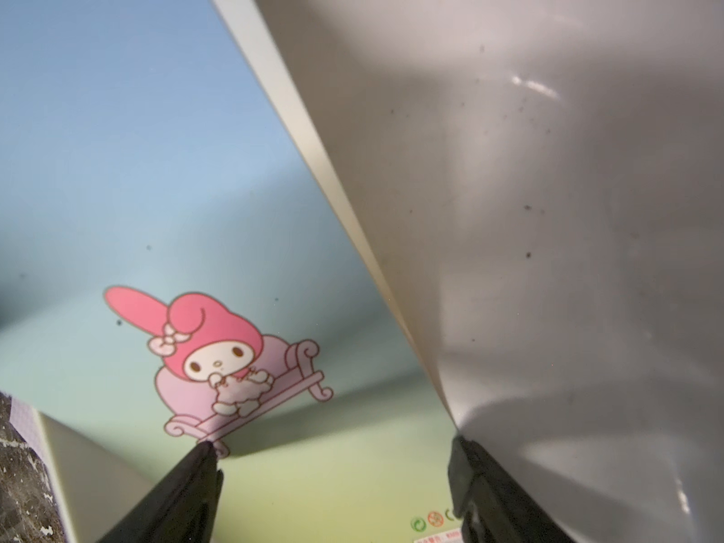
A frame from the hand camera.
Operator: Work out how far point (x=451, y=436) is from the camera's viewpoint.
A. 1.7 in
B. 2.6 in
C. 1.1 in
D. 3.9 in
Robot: D
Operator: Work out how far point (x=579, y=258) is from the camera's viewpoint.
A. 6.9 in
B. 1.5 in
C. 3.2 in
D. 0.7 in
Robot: C
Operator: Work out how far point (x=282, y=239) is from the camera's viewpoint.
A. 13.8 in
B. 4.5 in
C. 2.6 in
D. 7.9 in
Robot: C
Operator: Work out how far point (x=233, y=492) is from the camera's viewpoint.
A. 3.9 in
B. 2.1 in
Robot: A
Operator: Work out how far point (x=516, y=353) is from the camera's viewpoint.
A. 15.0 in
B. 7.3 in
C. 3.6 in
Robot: C
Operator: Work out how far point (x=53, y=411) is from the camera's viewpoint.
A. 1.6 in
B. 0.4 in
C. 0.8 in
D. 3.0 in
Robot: D
